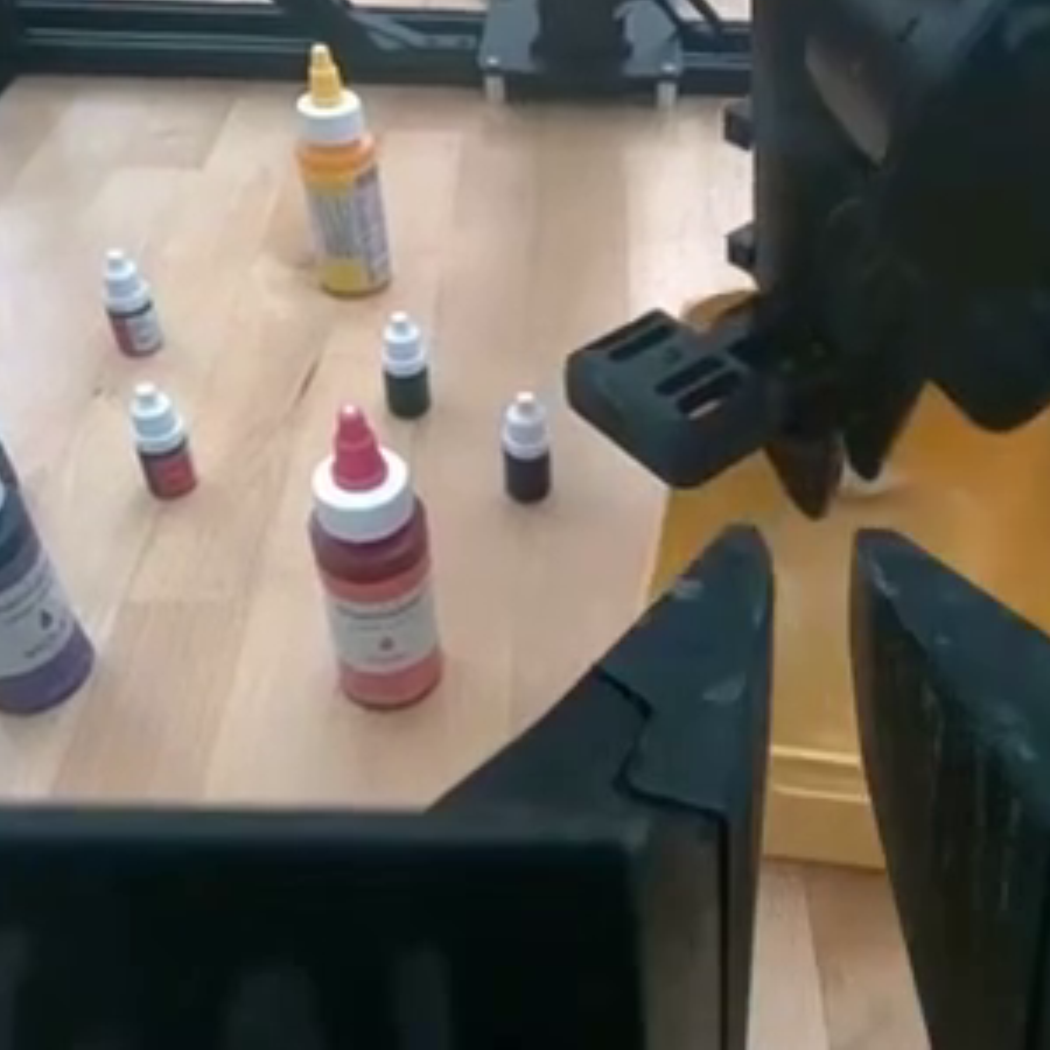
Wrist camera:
Edge to edge, the bottle near x=365, y=519 spans 3.2 cm.
